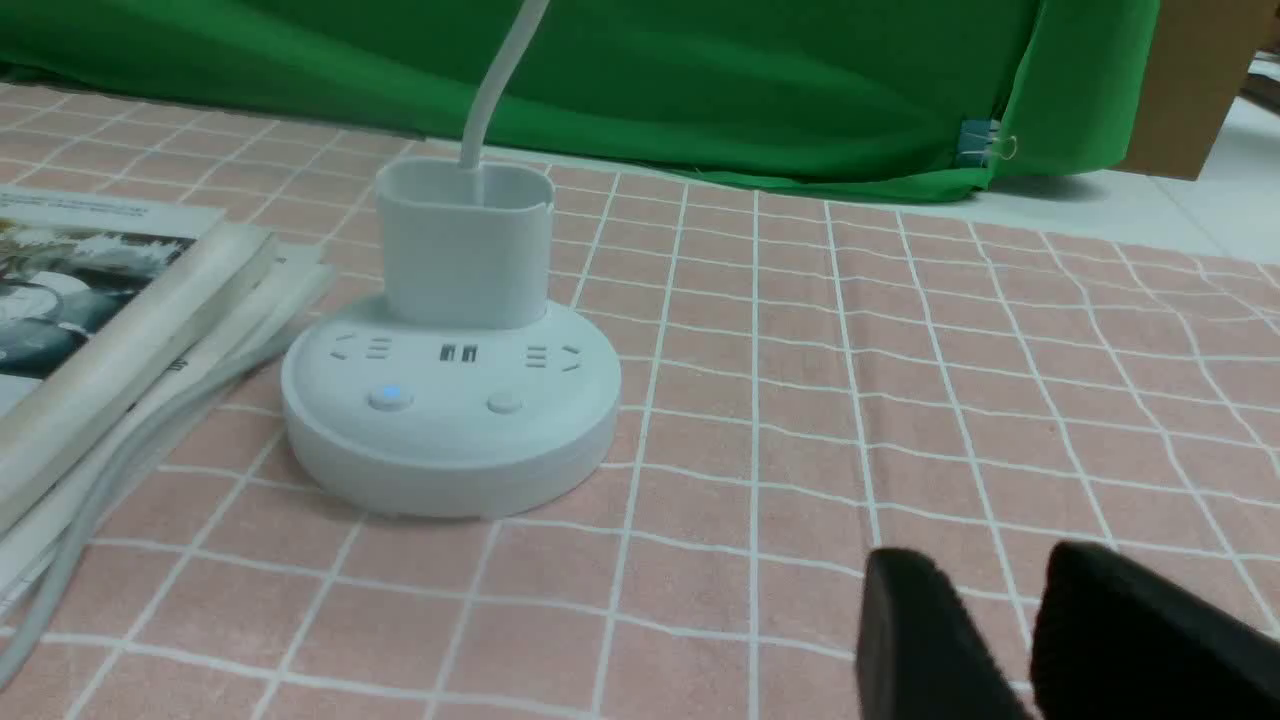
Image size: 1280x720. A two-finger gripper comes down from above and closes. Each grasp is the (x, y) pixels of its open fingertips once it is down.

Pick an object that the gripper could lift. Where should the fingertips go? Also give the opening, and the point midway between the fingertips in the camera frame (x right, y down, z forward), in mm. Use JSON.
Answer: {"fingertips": [[487, 144], [518, 110]], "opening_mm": 42, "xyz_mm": [-62, -100, 363]}

